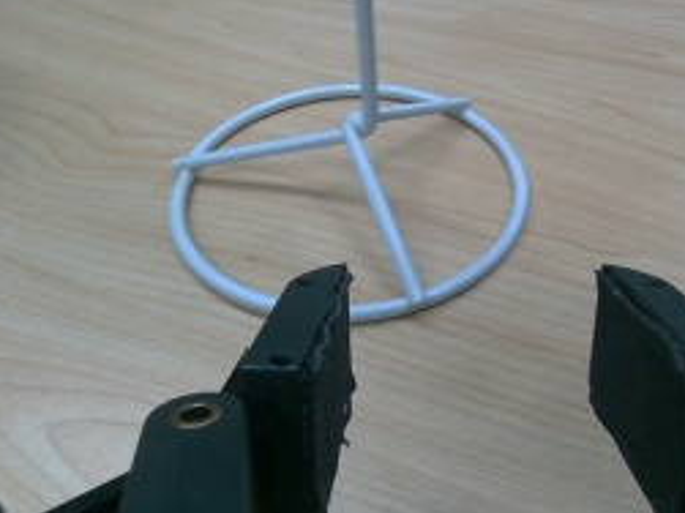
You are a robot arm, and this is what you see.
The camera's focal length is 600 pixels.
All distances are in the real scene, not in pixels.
Measured point to point, point (x=435, y=266) and point (x=181, y=315) are 8.4cm apart.
In this image, the depth of point (x=53, y=282) is roughly 21.4cm.
Point (x=435, y=266) sits 20.1cm from the camera.
In this photo, of point (x=399, y=424) and point (x=339, y=132), the more distant one is point (x=339, y=132).
Along the camera's viewing axis, point (x=181, y=315) is 19.8cm out.
